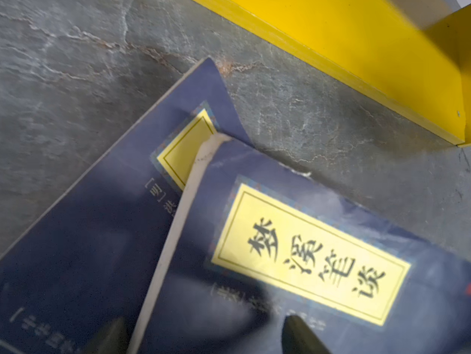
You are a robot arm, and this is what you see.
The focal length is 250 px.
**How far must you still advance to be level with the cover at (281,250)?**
20 mm

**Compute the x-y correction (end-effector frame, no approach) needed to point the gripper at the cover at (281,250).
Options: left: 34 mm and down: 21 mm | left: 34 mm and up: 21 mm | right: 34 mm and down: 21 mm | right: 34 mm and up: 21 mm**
right: 34 mm and up: 21 mm

